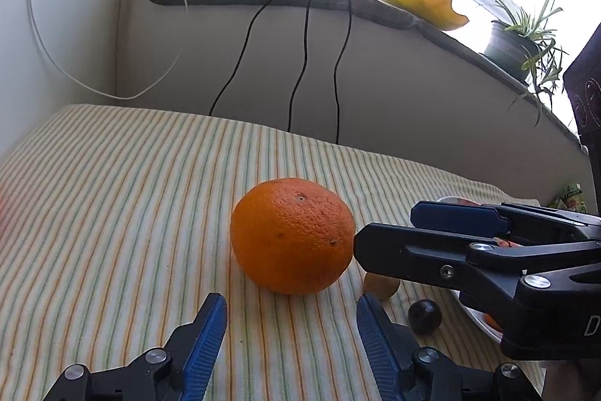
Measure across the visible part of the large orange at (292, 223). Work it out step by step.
True size ≈ 6.6 cm
Opposite edges: (292, 177), (292, 295)
Size in the image = 295 − 177 = 118 px
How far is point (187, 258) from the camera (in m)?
0.17
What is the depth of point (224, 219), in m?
0.20
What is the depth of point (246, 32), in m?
0.35
